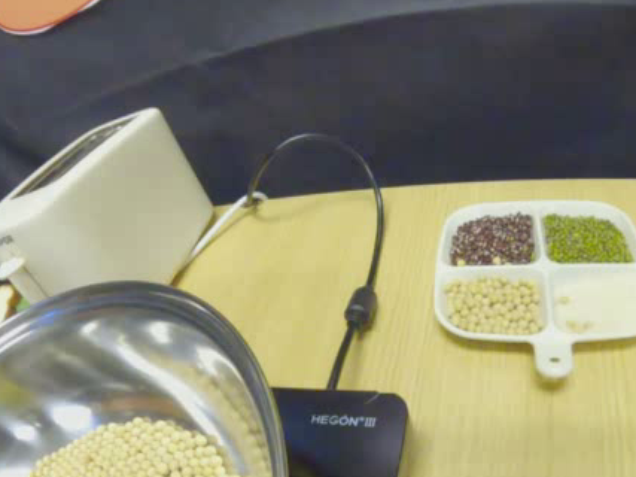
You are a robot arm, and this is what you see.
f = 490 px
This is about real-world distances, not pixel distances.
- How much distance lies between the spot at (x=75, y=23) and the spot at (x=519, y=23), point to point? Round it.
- About 23 inches
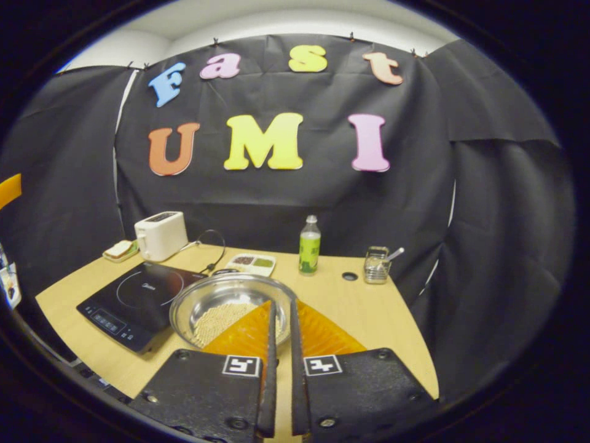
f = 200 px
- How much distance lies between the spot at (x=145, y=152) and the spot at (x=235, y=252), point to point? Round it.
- About 33 inches
